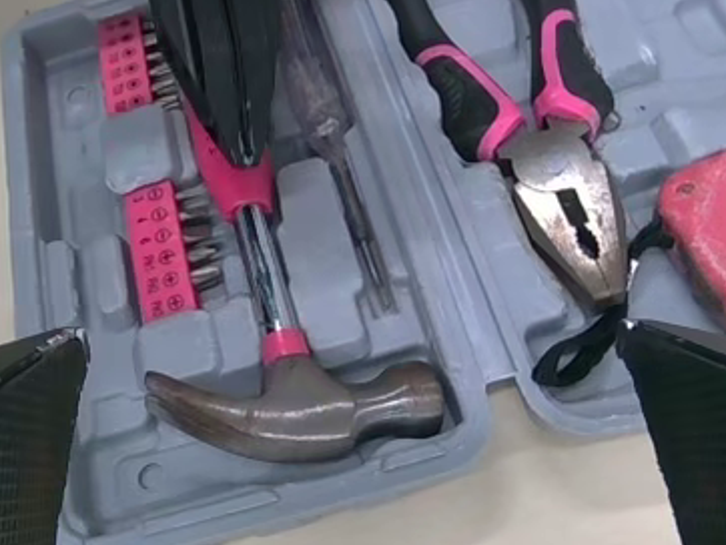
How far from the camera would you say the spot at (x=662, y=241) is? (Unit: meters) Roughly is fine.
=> 0.22 m.
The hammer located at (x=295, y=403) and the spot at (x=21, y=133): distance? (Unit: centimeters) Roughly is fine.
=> Roughly 13 cm in a straight line.
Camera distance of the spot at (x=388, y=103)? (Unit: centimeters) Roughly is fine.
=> 24 cm, roughly.
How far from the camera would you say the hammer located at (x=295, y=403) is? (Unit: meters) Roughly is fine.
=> 0.20 m or so.
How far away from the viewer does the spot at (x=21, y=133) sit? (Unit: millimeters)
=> Close to 250 mm.
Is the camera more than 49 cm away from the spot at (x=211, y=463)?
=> nope
